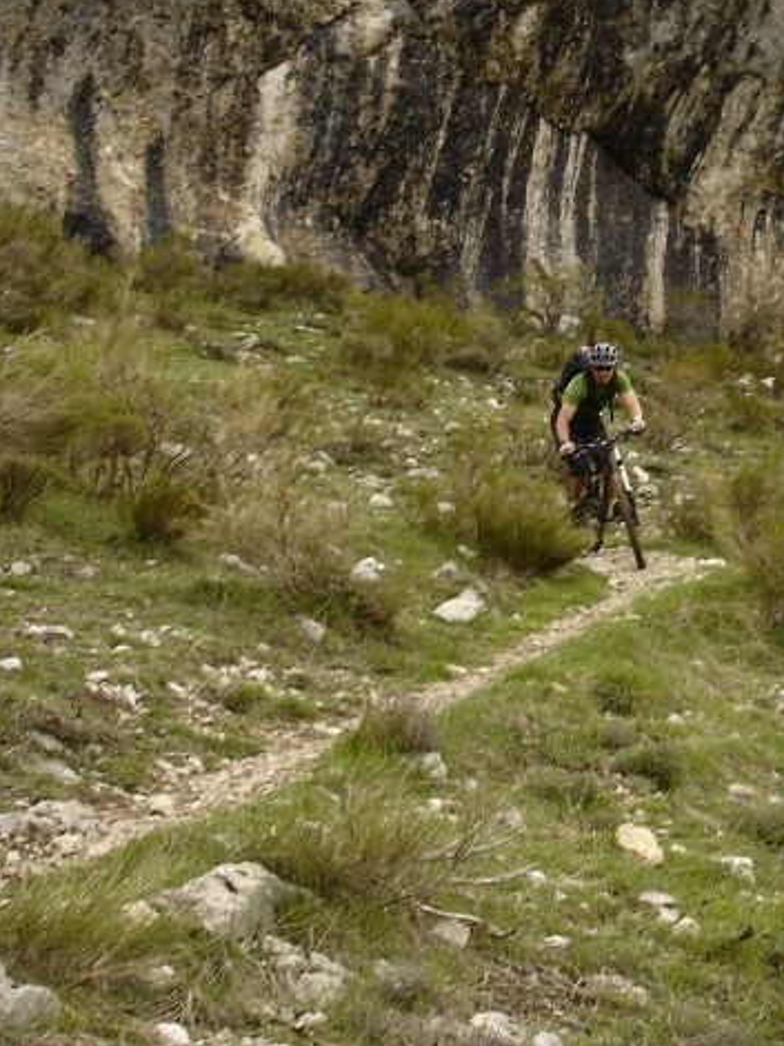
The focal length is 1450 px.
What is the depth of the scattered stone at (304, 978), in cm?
439.5
